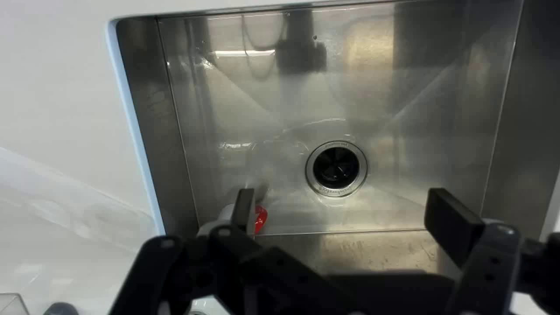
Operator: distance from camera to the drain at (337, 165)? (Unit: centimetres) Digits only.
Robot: 61.1
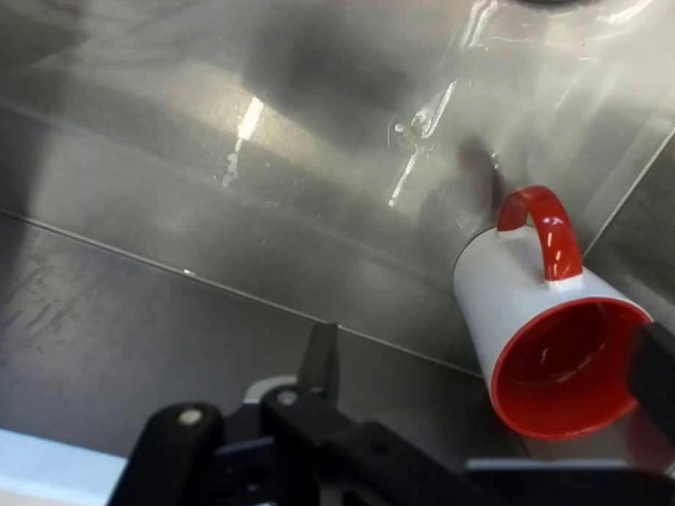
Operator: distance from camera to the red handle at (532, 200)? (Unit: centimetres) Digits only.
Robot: 27.8
